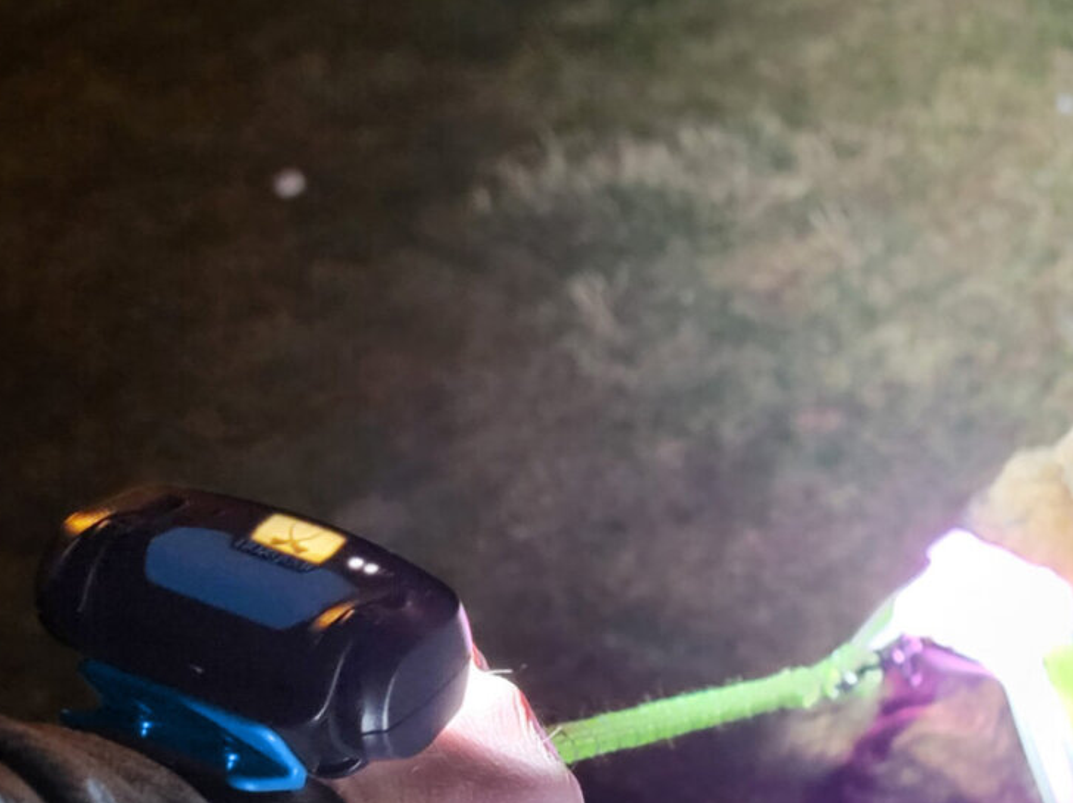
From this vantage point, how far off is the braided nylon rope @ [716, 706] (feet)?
approximately 4.0 feet

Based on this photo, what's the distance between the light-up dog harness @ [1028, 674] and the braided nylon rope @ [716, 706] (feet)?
approximately 0.8 feet

